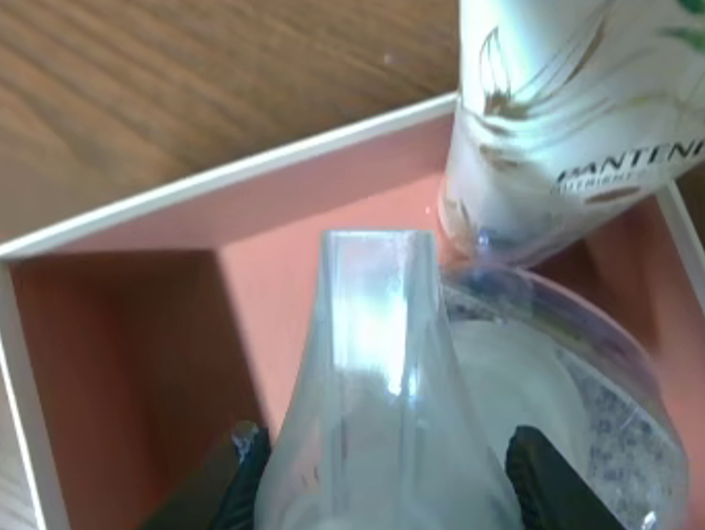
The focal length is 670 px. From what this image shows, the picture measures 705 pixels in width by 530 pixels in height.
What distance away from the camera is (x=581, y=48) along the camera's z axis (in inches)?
3.52

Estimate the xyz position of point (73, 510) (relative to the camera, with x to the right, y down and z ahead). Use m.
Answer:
(-0.078, 0.068, 0.193)

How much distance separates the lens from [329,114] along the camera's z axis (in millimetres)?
285

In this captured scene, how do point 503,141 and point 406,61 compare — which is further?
point 406,61

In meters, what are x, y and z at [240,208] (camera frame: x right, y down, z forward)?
(-0.039, -0.020, 0.235)

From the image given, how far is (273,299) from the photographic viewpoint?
0.903 ft

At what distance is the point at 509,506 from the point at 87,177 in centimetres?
25.2

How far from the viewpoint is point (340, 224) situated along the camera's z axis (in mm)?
276

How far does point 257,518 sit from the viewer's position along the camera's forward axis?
0.271 ft

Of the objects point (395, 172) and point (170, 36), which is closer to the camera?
point (395, 172)

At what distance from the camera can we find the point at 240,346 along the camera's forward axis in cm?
27.4

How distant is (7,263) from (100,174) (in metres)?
0.093

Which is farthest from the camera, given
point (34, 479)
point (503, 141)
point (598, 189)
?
point (34, 479)

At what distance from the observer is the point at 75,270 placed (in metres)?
0.236

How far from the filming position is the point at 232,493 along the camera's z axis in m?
0.075

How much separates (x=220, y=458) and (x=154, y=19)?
0.260 meters

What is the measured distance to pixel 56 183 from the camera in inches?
11.33

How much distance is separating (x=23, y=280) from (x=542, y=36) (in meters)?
0.180

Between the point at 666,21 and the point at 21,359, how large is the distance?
184 millimetres

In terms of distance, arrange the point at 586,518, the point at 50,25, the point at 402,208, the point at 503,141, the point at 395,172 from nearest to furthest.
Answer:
the point at 586,518
the point at 503,141
the point at 395,172
the point at 402,208
the point at 50,25

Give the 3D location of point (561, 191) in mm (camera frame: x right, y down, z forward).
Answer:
(44, -15, 138)

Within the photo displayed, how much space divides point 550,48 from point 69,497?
0.579 feet
